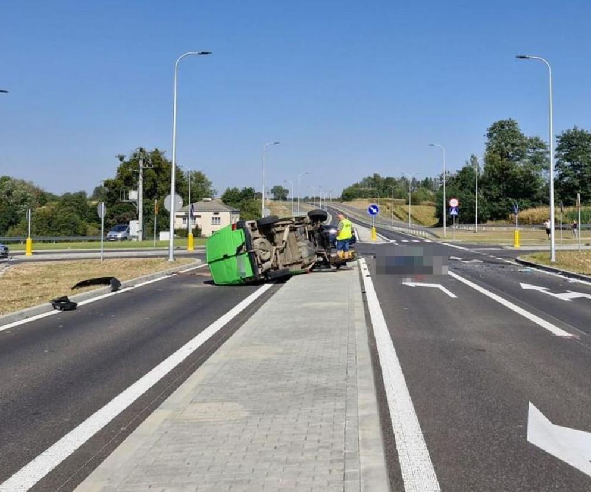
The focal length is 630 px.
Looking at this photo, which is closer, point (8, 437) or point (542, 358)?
point (8, 437)

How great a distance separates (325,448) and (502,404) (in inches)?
93.7

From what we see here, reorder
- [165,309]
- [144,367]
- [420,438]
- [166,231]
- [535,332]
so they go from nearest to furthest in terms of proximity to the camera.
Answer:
[420,438] < [144,367] < [535,332] < [165,309] < [166,231]

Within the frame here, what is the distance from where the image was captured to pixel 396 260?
2156 cm

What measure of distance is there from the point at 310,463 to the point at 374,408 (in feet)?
4.78

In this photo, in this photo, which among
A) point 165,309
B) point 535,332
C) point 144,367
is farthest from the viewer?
point 165,309

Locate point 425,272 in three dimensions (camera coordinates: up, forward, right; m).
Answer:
(-0.89, 21.36, 4.42)

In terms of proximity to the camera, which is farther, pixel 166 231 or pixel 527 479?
pixel 166 231

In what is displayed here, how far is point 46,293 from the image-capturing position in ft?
53.5

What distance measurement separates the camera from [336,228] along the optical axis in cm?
2442

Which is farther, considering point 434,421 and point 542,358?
point 542,358

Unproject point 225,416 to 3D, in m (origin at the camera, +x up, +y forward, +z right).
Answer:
(-1.48, 5.43, -0.61)

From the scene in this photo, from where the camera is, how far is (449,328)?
1067cm

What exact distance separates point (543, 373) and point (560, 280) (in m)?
13.5

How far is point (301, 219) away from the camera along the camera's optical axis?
19.2 metres

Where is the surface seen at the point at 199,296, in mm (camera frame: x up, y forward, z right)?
(-1271, 15765, -2407)

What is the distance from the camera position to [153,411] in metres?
5.89

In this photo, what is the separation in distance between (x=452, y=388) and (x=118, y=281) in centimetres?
1292

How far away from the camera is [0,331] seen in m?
10.8

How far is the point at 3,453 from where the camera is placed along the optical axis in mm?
4984

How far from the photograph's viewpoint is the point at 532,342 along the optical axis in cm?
937

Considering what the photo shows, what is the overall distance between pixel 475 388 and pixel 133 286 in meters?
13.7

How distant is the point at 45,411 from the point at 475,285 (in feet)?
46.4
